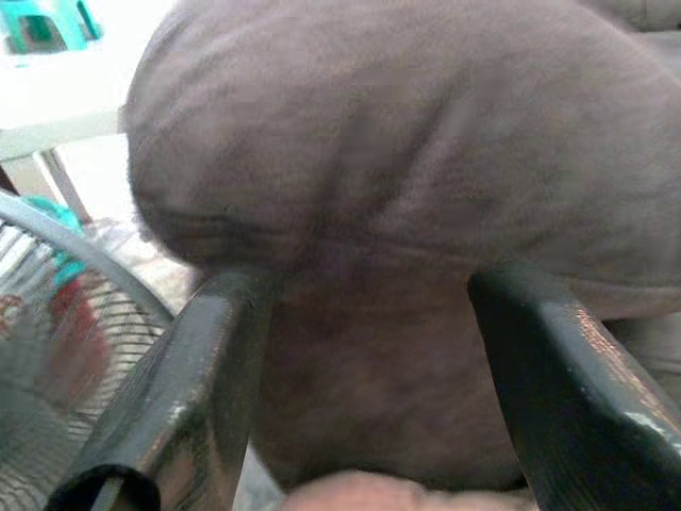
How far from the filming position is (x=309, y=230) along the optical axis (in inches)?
4.74

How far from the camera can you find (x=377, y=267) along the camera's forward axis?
0.429 ft

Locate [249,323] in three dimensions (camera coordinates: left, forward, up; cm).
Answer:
(1.7, 7.6, -1.3)

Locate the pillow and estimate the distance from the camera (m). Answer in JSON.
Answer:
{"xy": [372, 494], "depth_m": 0.273}

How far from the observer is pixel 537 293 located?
0.077m

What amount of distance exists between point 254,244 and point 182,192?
24 millimetres

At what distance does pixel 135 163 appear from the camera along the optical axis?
0.420ft

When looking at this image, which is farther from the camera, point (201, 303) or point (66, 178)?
point (66, 178)

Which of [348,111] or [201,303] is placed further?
[348,111]

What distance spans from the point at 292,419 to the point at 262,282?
7.07 inches

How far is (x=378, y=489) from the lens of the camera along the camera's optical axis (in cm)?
27.6

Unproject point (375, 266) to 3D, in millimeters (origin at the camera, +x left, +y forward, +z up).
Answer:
(-10, 130, -5)

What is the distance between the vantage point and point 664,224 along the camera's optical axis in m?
0.142

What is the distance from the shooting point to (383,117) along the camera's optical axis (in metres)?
0.110

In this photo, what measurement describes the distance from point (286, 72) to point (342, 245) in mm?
48

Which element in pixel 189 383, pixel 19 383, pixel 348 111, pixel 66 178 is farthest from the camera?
pixel 66 178

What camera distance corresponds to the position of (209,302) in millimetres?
74

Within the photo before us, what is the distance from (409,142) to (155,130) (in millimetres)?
71

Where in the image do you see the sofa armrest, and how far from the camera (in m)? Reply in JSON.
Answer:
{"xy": [372, 138], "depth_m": 0.111}
